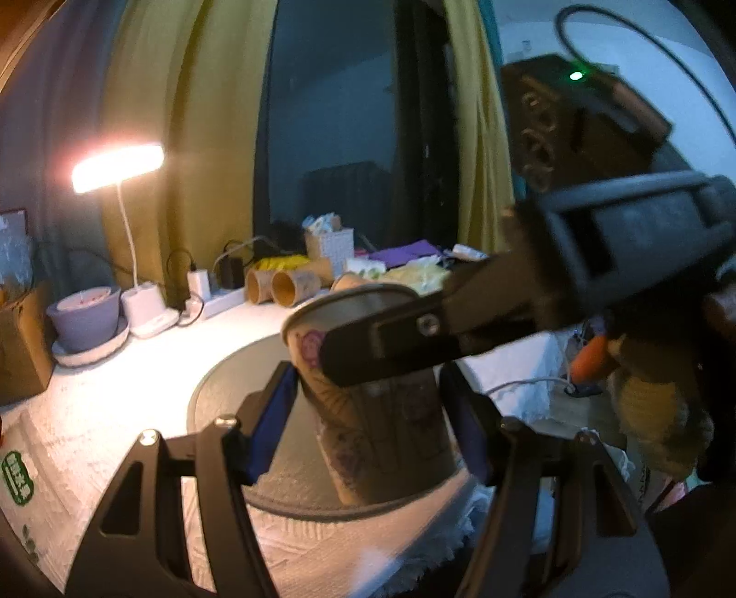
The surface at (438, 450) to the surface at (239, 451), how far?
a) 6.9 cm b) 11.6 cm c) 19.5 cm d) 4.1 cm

a) 6.9 cm

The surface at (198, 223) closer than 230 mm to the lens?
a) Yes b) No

b) No

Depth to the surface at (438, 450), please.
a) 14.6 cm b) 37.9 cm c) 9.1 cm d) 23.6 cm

c) 9.1 cm

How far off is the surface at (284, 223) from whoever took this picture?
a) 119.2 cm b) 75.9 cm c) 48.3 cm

b) 75.9 cm

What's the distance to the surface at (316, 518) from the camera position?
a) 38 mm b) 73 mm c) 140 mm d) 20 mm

c) 140 mm

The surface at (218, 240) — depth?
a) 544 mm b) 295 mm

a) 544 mm

